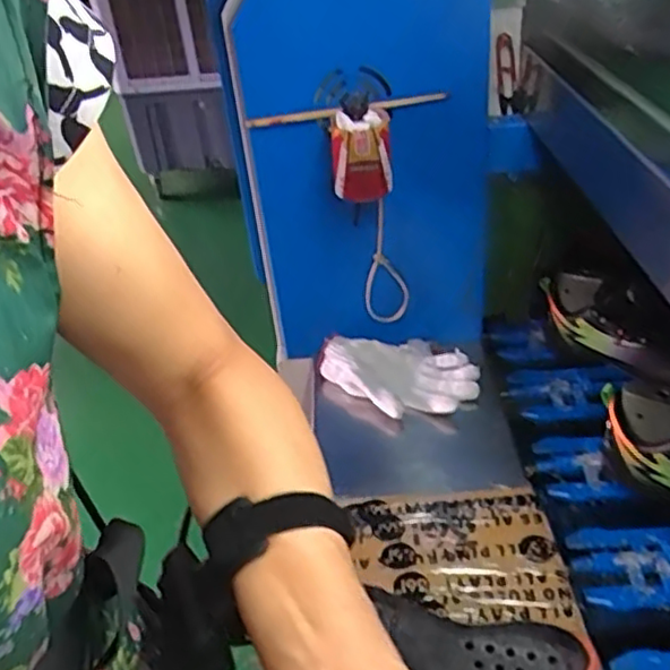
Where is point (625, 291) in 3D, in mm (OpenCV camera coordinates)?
(369, -55, 908)

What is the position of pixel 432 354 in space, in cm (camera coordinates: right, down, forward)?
(13.0, 2.6, 94.9)

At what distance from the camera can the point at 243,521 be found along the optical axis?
35.0 centimetres

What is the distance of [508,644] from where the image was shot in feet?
1.93

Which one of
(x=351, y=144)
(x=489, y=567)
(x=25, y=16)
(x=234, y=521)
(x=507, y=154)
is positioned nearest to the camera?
(x=25, y=16)

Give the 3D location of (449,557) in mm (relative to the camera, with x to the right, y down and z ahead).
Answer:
(112, 217, 698)

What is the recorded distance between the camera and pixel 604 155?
0.59 m

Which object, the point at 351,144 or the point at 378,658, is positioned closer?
the point at 378,658

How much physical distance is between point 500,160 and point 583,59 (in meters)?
0.15

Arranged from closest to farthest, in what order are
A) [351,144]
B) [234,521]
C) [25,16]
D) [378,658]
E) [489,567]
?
[25,16], [378,658], [234,521], [489,567], [351,144]

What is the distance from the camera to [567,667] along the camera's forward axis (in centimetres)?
56.6

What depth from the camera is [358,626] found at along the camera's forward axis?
12.26 inches

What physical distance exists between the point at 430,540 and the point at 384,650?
0.42 m

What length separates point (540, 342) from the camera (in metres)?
1.02

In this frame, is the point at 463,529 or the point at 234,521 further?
the point at 463,529

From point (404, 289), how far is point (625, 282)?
0.28 metres

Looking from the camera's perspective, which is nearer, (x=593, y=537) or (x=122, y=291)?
(x=122, y=291)

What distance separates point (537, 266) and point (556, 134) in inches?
11.73

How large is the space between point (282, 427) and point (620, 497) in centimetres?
54.8

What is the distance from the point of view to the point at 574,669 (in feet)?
1.85

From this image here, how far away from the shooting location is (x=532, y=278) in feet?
3.30

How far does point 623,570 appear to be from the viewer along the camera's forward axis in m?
0.70

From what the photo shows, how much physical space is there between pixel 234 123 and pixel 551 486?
57.2cm
